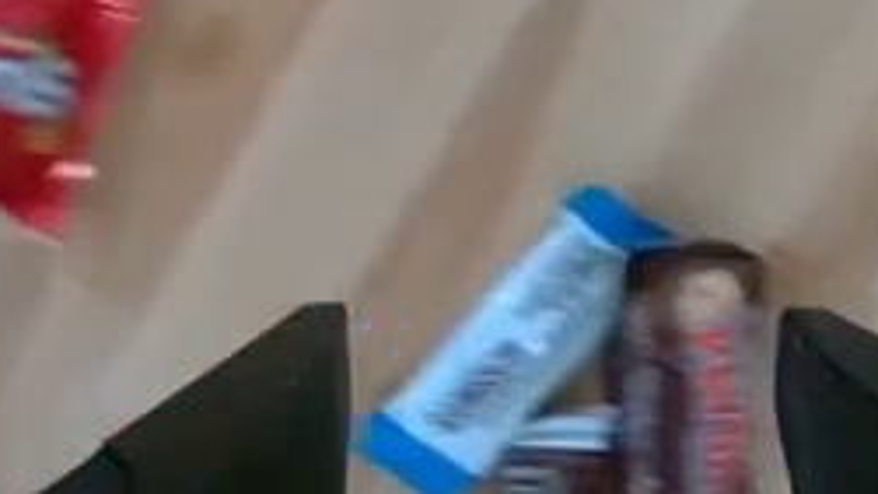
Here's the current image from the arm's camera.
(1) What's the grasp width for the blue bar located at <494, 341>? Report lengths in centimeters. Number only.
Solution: 3
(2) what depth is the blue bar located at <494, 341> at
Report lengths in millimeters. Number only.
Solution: 294
